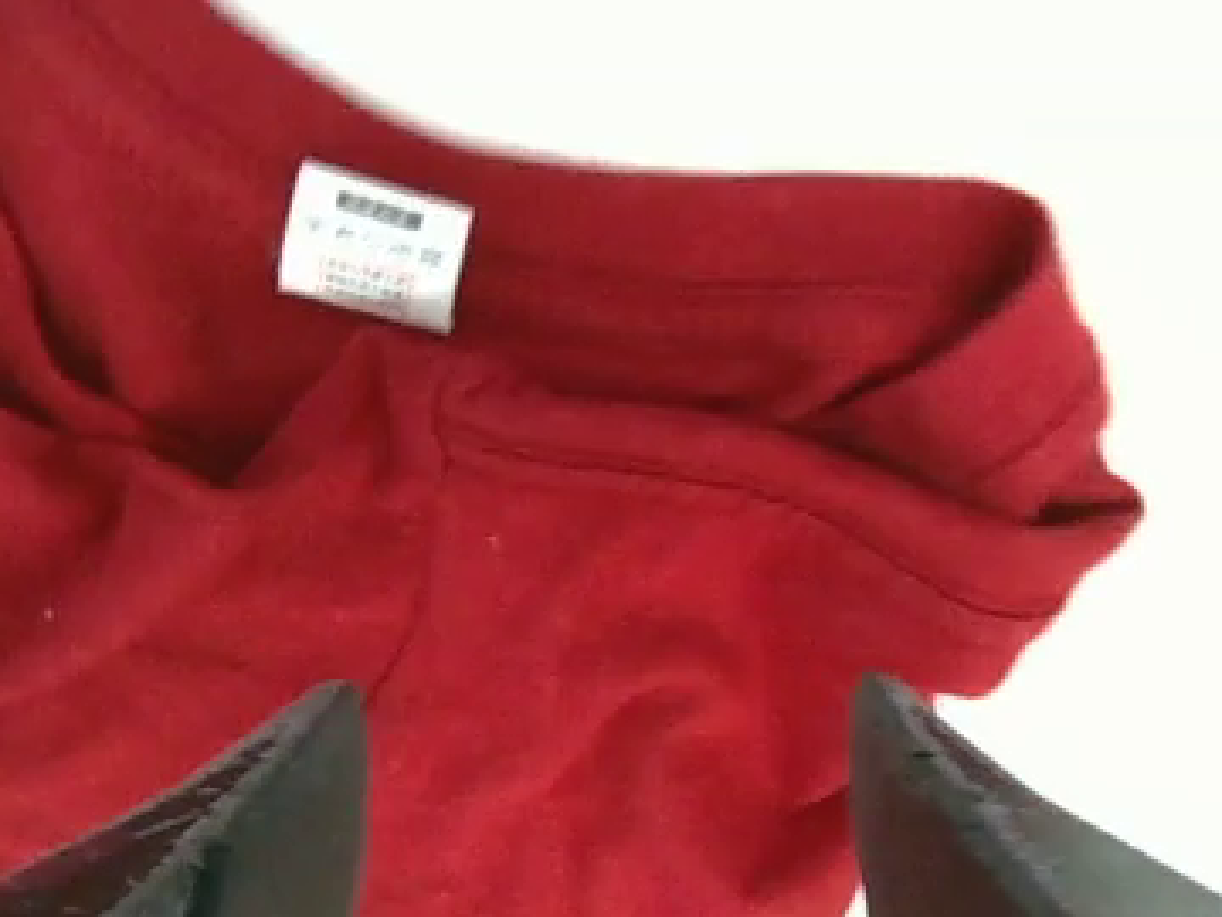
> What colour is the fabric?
The fabric is red.
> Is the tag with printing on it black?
No, the tag is white.
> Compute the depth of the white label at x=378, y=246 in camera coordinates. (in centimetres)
Close to 19.7 cm.
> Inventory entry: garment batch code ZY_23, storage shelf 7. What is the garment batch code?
The garment batch code is ZY_23.
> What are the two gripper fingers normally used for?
Grasping and holding objects
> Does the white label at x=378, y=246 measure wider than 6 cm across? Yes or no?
no
